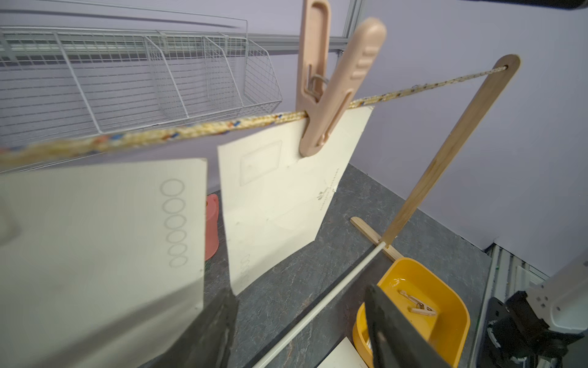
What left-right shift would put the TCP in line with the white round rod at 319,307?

Right by 1.9 inches

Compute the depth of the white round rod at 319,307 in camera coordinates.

About 17.0 inches

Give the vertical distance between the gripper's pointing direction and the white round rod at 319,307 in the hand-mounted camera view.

Down by 12.9 inches

